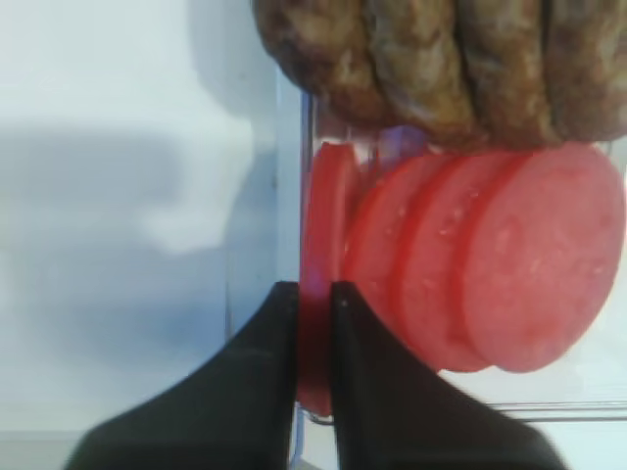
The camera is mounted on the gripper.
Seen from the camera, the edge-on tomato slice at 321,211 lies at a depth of 11.6 cm.
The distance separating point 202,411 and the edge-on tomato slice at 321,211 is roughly 6.2 cm.
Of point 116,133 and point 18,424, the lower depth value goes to point 116,133.
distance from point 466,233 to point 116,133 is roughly 12.2 cm
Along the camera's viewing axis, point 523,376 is 21.5 cm out.
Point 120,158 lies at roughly 17.0 cm from the camera.
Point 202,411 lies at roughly 6.2 cm from the camera.
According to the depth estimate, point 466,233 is 14.9 cm from the camera.
